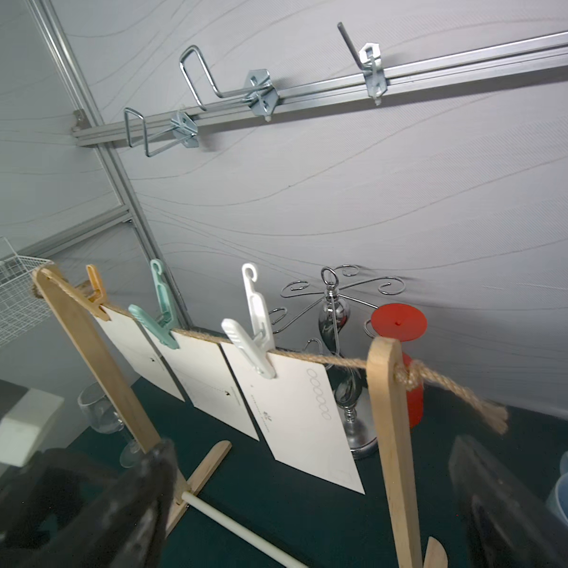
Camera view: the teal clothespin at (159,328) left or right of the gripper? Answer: My answer: left.
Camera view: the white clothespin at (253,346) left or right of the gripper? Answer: My answer: left.
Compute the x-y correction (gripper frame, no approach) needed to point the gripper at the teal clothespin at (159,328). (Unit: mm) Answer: Aligning the claw with the teal clothespin at (159,328) in the tool frame takes 140 millimetres to the left and 81 millimetres down.
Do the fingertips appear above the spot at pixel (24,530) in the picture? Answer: Yes.
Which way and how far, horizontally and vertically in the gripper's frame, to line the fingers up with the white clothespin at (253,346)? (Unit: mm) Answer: The gripper should go 41 millimetres to the left and 50 millimetres down.
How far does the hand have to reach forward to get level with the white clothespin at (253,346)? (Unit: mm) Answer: Estimated 114 millimetres.
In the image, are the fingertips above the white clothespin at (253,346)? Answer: No.
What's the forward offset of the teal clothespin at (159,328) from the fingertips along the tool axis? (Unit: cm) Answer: I'd say 17.7 centimetres.
